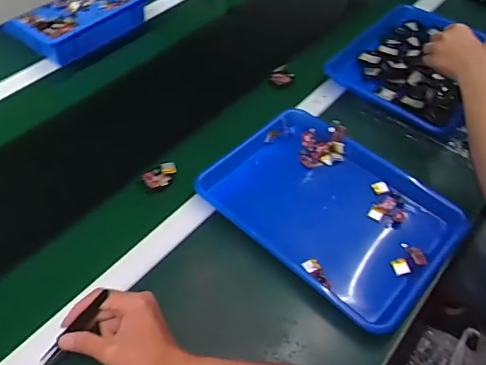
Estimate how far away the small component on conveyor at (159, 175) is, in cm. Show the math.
Endpoints: (144, 184), (176, 167)
True size ≈ 5.5 cm
Apparent size = √((176 - 144)² + (184 - 167)²) = 36 px
Focal length ≈ 460 px
Distance = focal length · true size / apparent size = 460 · 5.5 / 36 = 70.3 cm
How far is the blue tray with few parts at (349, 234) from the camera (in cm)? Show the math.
Endpoints: (242, 143), (430, 283)
True size ≈ 34.5 cm
Apparent size = √((430 - 242)² + (283 - 143)²) = 234 px
Distance = focal length · true size / apparent size = 460 · 34.5 / 234 = 67.8 cm
